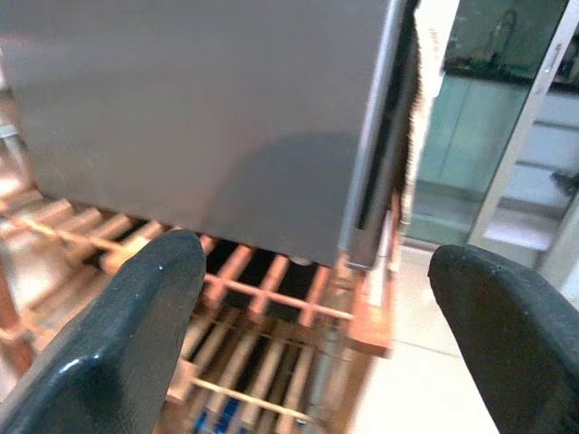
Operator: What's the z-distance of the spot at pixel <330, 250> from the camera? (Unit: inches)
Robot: 15.2 inches
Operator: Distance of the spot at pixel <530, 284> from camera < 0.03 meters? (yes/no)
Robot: No
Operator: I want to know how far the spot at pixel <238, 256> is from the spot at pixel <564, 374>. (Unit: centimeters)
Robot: 36.0 centimeters
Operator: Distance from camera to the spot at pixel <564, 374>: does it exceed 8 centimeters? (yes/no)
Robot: No
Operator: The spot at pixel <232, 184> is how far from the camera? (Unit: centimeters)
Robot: 37.7 centimeters
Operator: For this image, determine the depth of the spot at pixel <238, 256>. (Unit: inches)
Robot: 15.8 inches
